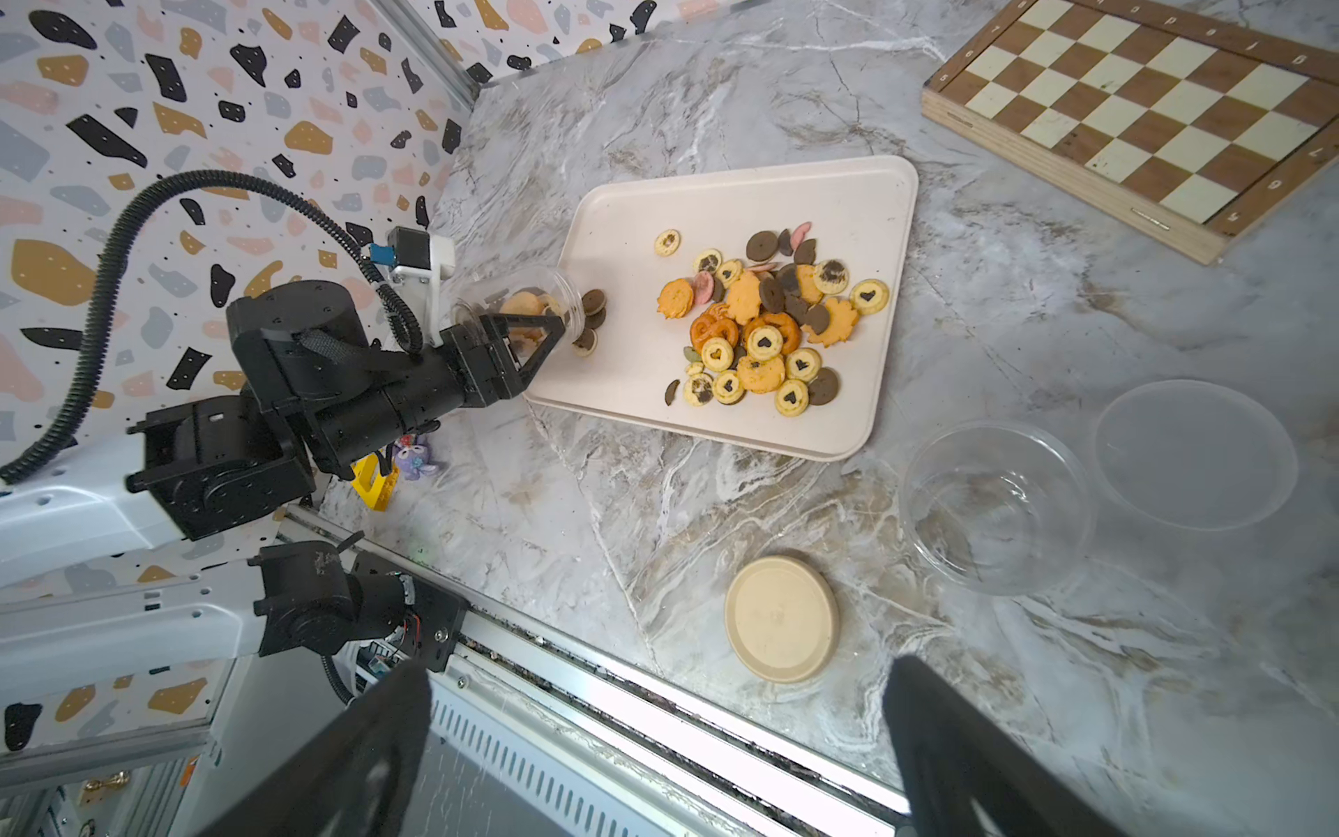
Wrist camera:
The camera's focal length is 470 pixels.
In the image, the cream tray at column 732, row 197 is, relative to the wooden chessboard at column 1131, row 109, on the left.
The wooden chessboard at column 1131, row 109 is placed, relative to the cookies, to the right in this shot.
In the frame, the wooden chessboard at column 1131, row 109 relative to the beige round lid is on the right.
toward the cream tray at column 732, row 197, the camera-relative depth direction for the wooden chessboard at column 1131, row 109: farther
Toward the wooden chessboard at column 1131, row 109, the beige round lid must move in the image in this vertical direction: up.
